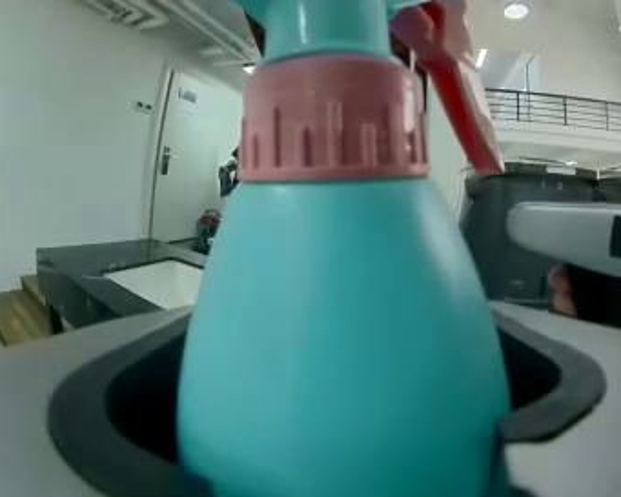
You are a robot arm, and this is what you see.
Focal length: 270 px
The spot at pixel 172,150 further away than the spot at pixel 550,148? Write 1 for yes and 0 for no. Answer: 0
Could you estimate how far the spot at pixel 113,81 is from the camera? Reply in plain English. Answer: The camera sees the spot at pixel 113,81 at a depth of 201 cm.
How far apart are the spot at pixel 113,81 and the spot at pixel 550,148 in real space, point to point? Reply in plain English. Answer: The distance separating the spot at pixel 113,81 and the spot at pixel 550,148 is roughly 785 cm.
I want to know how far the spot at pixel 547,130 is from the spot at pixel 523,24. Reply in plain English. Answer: The segment joining the spot at pixel 547,130 and the spot at pixel 523,24 has a length of 253 cm.
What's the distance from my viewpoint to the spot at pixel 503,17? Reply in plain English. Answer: As far as I can tell, the spot at pixel 503,17 is 347 cm from the camera.
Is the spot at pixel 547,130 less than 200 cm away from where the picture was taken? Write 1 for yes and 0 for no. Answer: 0
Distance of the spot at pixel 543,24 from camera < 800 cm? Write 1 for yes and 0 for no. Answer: 1
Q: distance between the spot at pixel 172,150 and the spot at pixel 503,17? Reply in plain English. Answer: The distance of the spot at pixel 172,150 from the spot at pixel 503,17 is about 666 cm.
